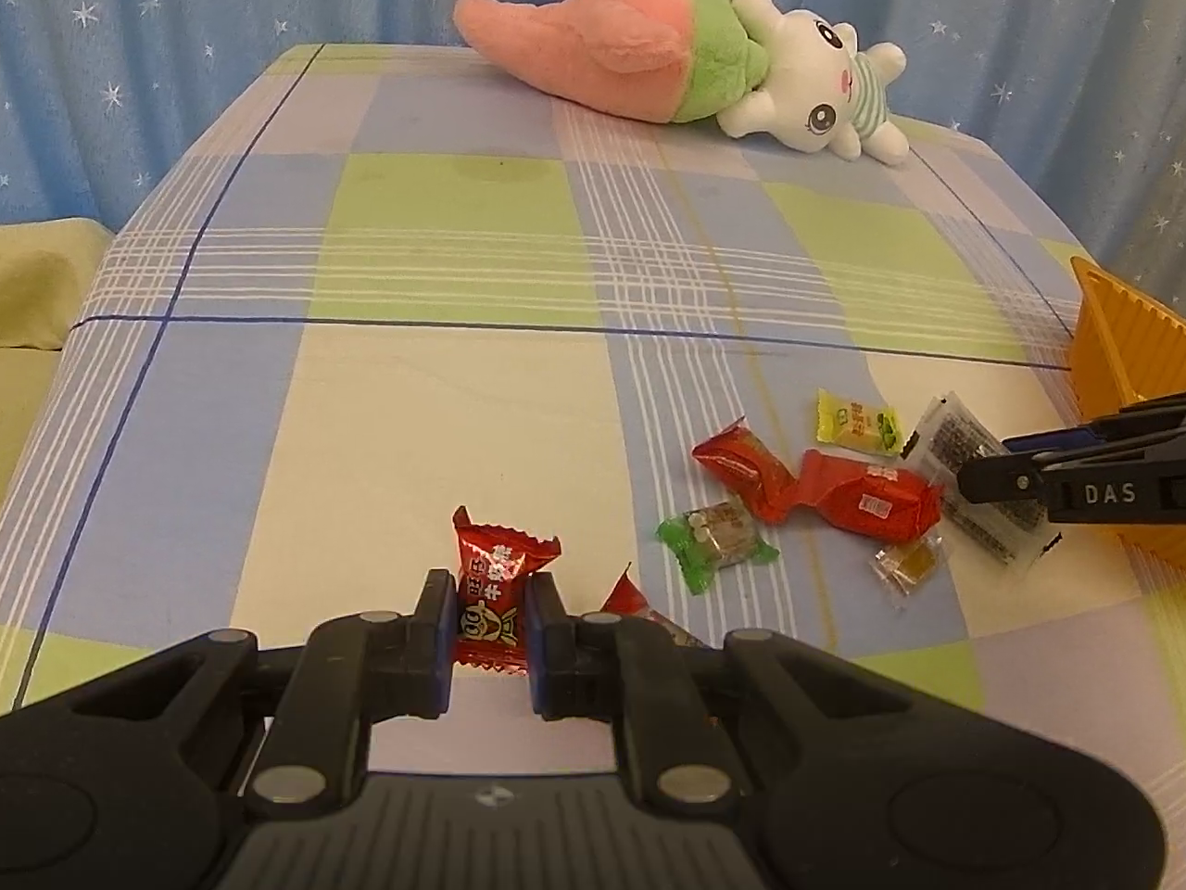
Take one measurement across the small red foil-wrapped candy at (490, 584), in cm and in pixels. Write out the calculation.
True size ~ 3.3 cm
Edge pixels: (466, 665), (509, 527)
Size in the image = sqrt((509 - 466)**2 + (665 - 527)**2) = 145 px
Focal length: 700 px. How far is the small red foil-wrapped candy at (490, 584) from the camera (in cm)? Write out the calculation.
Depth = focal length * true size / size in the image = 700 * 3.3 / 145 = 15.9 cm
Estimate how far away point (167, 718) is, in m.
0.069
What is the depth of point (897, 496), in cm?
24.6
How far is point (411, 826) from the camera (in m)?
0.055
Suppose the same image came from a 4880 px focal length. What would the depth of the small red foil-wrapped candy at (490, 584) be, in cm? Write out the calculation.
Depth = focal length * true size / size in the image = 4880 * 3.3 / 145 = 111.1 cm
